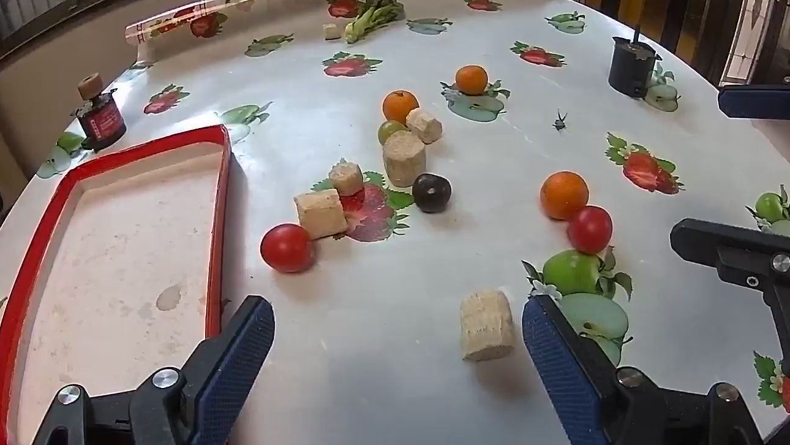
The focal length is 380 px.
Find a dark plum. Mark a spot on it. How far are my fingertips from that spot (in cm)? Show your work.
Where the fingertips would meet: pixel (396, 297), depth ~ 13.1 cm
Dark plum: pixel (432, 192), depth ~ 26.6 cm
Forward = object depth - fingertip depth = 26.6 - 13.1 = 13.5 cm
Right of the fingertips ~ 2.5 cm
Down from the fingertips ~ -3.9 cm
Total distance = sqrt(forward**2 + right**2 + down**2) = sqrt(13.5**2 + 2.5**2 + (-3.9)**2) = 14.3 cm
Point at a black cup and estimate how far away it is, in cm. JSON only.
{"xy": [634, 65], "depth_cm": 37.8}
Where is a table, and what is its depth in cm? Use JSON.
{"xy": [392, 416], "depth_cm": 17.2}
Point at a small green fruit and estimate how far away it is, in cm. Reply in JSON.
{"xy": [390, 129], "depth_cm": 31.9}
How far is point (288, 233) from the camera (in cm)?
23.1
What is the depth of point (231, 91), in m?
0.444
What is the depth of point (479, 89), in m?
0.394
